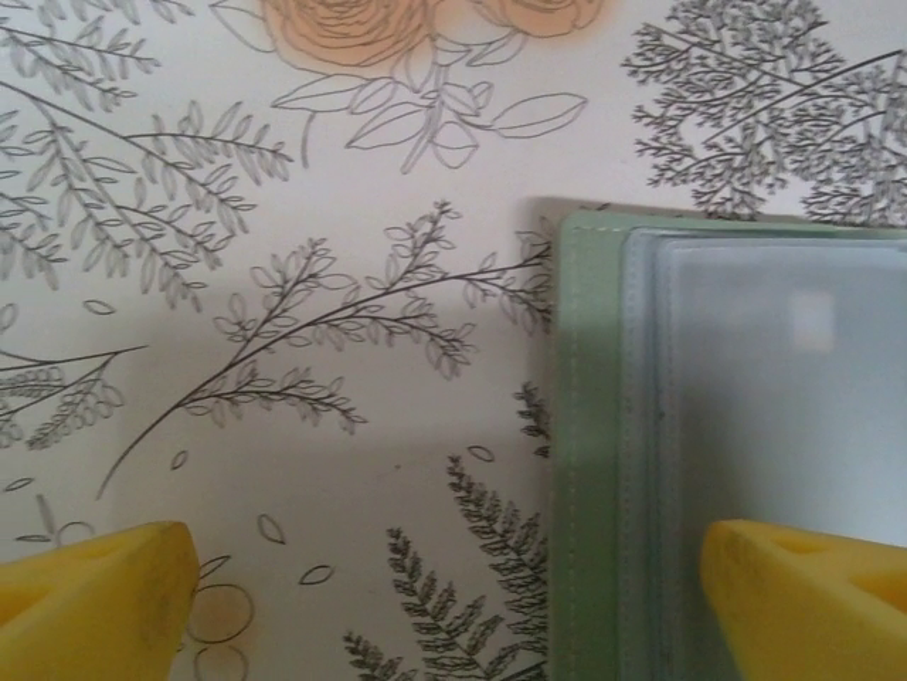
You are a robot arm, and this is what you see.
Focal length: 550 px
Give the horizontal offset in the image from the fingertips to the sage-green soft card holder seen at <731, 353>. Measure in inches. Probably 2.2 inches to the right.
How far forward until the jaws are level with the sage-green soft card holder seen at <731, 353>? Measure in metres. Approx. 0.034 metres.
